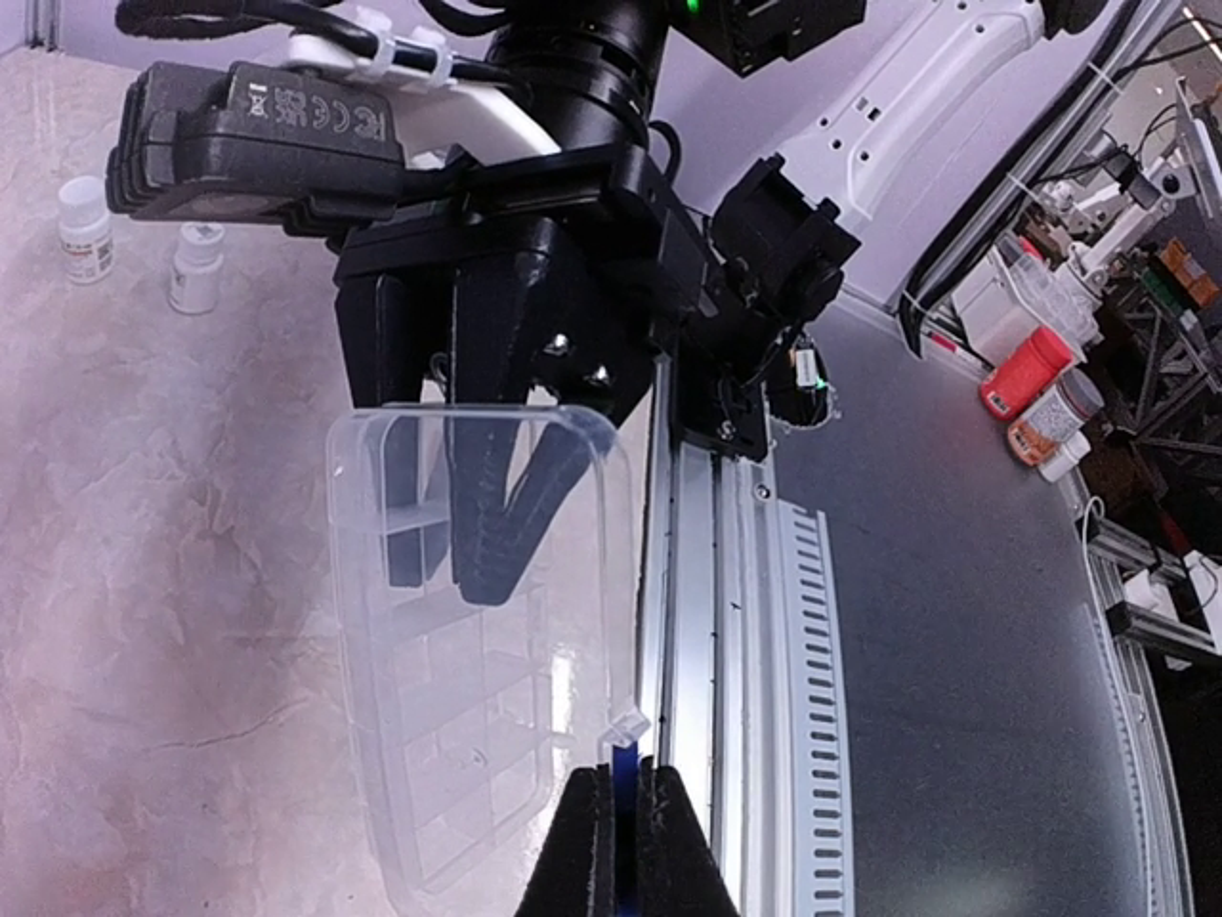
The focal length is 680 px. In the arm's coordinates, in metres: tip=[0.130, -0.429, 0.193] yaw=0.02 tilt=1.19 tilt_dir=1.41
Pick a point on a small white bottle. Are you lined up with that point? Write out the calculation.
Small white bottle: at (201, 239)
Going straight down, the gripper lands at: (435, 873)
Error right in the picture ≈ -0.181 m
Error up in the picture ≈ 0.264 m
Picture right, in the arm's axes = (cos(yaw), sin(yaw)) = (cos(0.02), sin(0.02)) = (1.000, 0.020)
Picture up, in the arm's axes = (-sin(yaw), cos(yaw)) = (-0.020, 1.000)
Move = error right × picture right + error up × picture up = -0.181 × (1.000, 0.020) + 0.264 × (-0.020, 1.000) = (-0.186, 0.260) m
Target = tip + move = (0.130, -0.429) + (-0.186, 0.260) = (-0.056, -0.169) m
Length of the move = √((-0.186)² + 0.260²) = 0.320 m
Lined up (within 0.02 m)? 0.320 ≥ 0.02, so no
